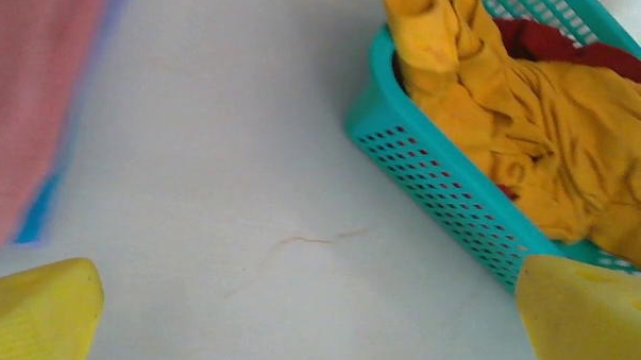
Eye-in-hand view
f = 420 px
Operator: how much do we shift the wrist sideways to center the fingers on the salmon-pink t-shirt near (26, 50)
Report lengths in centimeters.
Robot: left 11.1
Operator: How far left/right must the TCP travel to sit in line with the blue t-shirt near (34, 220) (centimeters)?
Robot: left 13.0
Operator: how far forward along the gripper's pointing direction is the blue t-shirt near (34, 220) relative to the finger tips
Report lengths in centimeters. Leave out the unit.
Robot: 8.8
Operator: Looking at the wrist camera feed, what's the up/down separation between the salmon-pink t-shirt near (26, 50) and the gripper's pointing line (centimeters)?
Robot: up 2.7
